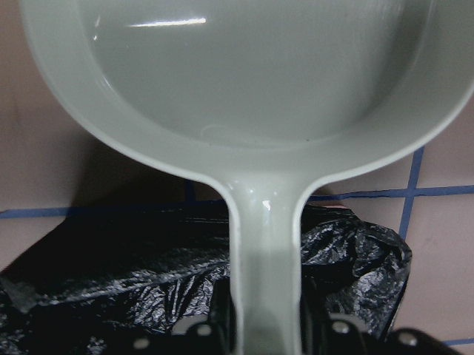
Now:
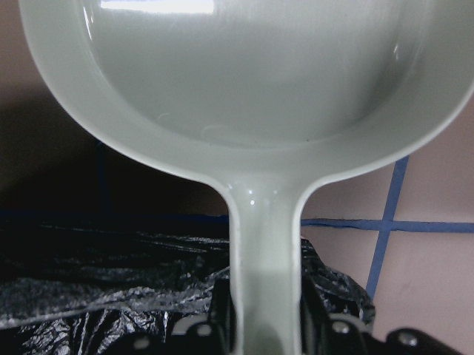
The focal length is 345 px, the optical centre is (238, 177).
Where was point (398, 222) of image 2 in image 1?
[420, 189]
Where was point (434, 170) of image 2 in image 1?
[447, 145]
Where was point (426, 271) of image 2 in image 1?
[444, 227]
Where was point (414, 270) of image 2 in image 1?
[434, 226]
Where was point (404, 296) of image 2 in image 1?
[427, 248]
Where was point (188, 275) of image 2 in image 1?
hidden
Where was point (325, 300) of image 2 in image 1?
[377, 247]
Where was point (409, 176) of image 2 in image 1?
[428, 152]
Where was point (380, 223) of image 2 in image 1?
[405, 191]
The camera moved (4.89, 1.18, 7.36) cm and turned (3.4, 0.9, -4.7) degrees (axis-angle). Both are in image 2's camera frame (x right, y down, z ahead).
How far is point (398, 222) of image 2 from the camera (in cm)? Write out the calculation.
Same point in image 1: (420, 189)
Lens distortion: small
Without the rotation = (420, 189) rotated by (-3.4, -0.9, 4.7) degrees = (412, 224)
Parallax in x = 412 − 398 = 14 px
Pixels from centre = 412 − 238 = 174 px
Depth = (focal length × move right − pixels from centre × move ahead) ÷ parallax = (345 × 4.89 − 174 × 7.36) ÷ 14 = (1687.05 − 1280.64) ÷ 14 = 406.41 ÷ 14 = 29.0 cm
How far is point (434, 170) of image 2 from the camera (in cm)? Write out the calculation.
Same point in image 1: (447, 145)
Lens distortion: small
Without the rotation = (447, 145) rotated by (-3.4, -0.9, 4.7) degrees = (440, 183)
Parallax in y = 183 − 170 = 13 px
Pixels from centre = 183 − 177 = 6 px
Depth = (focal length × move down − pixels from centre × move ahead) ÷ parallax = (345 × 1.18 − 6 × 7.36) ÷ 13 = (407.1 − 44.16) ÷ 13 = 362.94 ÷ 13 = 27.9 cm
